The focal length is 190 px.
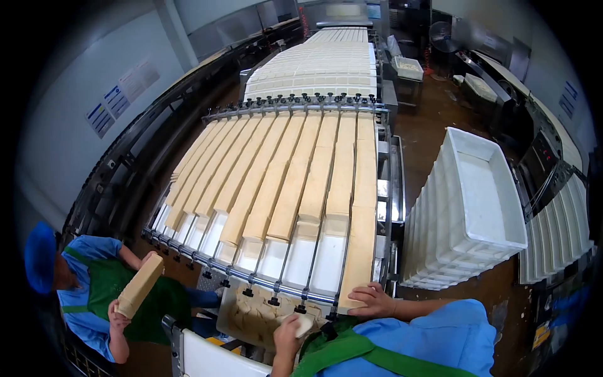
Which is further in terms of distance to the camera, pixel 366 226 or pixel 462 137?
pixel 462 137

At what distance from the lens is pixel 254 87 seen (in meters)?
1.476

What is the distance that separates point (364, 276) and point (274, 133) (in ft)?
2.501

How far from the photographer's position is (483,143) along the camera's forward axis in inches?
29.60

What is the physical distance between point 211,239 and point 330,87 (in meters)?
1.276

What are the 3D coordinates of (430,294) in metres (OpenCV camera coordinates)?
(1.147, 0.918, 1.364)

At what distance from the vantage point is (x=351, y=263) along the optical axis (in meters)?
0.518

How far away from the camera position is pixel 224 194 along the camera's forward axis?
77.4 cm

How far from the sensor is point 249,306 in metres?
1.002

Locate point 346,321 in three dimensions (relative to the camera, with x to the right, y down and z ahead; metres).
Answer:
(0.117, 0.377, 0.483)

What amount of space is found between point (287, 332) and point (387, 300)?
26.6 cm

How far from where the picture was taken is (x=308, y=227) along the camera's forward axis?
0.644m

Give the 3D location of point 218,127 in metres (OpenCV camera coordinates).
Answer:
(-0.573, -0.443, 1.088)

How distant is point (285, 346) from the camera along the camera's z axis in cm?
37.1

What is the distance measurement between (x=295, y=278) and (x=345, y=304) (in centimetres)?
21.0

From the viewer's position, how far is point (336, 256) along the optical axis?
1.935ft

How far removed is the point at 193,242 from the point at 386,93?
5.359ft

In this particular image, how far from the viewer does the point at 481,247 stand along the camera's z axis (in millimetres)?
503

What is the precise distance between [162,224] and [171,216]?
0.101 meters
